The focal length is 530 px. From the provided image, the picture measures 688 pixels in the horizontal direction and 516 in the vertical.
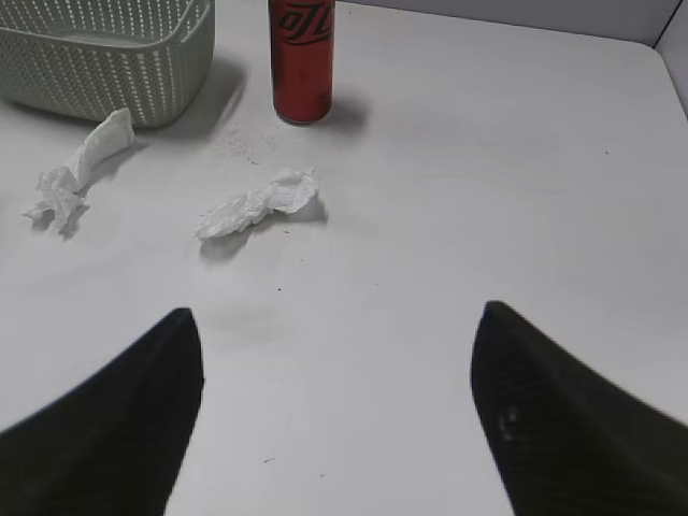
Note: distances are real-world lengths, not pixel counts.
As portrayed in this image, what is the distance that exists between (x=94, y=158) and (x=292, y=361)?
256 mm

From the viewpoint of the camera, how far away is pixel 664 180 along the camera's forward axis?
0.467m

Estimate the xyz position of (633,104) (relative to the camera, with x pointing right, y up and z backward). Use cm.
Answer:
(29.3, 13.7, -54.3)

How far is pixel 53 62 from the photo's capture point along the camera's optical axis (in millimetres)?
433

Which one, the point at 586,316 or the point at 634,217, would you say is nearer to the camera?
the point at 586,316

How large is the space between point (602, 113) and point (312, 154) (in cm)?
29.5

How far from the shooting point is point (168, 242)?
1.360 feet

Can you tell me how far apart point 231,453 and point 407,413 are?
0.109 metres

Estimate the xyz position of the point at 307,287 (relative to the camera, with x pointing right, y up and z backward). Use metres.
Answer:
(-0.028, -0.036, -0.388)

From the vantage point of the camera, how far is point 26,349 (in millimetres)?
353

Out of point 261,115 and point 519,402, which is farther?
point 261,115

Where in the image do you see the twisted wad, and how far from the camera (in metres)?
(74, 171), 0.436 metres

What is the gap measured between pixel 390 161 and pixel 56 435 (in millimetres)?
428

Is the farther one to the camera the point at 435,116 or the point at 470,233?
the point at 435,116

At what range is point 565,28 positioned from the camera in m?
0.639

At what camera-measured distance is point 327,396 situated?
336 millimetres

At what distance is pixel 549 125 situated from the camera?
0.515 m

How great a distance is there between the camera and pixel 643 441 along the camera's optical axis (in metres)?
0.070
